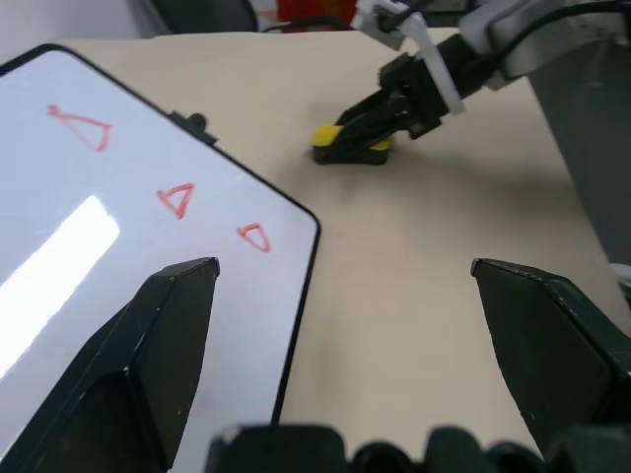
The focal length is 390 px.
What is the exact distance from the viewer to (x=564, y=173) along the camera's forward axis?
335 millimetres

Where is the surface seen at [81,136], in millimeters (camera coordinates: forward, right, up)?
(187, -114, 50)

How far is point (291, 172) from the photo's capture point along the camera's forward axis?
35.2 centimetres

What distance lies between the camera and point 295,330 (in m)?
0.227

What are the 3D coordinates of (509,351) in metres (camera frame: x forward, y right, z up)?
(0.085, 0.042, -0.025)

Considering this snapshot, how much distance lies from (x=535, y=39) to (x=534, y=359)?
0.252 metres

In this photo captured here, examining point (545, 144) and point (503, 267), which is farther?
point (545, 144)

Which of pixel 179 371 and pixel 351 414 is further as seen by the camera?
pixel 351 414

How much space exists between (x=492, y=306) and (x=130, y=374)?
7.9cm

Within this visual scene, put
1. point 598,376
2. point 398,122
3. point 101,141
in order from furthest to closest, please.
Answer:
point 398,122
point 101,141
point 598,376

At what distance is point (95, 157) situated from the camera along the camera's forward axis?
18.7 centimetres

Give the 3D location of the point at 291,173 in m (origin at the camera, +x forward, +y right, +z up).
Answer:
(0.351, -0.023, 0.058)

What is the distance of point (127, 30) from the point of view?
2.775 feet

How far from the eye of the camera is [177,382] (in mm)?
73

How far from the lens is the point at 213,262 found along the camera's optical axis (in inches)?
4.09

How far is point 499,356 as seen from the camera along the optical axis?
90 millimetres

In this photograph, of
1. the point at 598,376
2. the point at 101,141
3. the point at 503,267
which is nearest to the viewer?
the point at 598,376

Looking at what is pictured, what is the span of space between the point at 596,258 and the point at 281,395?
0.796 feet

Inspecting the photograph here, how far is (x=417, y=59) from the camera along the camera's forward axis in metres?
0.277

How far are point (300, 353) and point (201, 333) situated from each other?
14.3 centimetres

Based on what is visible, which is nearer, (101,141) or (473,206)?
(101,141)

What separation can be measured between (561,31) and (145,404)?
30.0cm

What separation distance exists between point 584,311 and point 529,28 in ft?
0.808
